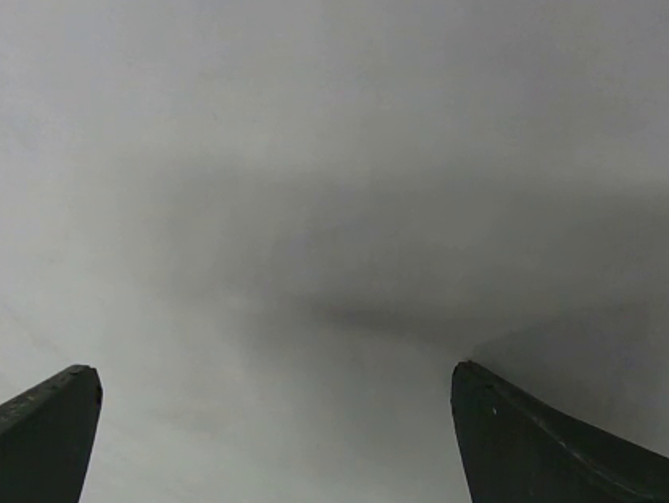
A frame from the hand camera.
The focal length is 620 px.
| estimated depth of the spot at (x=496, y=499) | 114 millimeters. |
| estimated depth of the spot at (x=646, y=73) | 113 millimeters. |
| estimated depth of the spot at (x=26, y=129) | 190 millimeters. |
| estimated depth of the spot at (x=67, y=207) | 194 millimeters. |
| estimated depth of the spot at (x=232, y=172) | 161 millimeters. |
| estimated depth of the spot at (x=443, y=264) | 144 millimeters. |
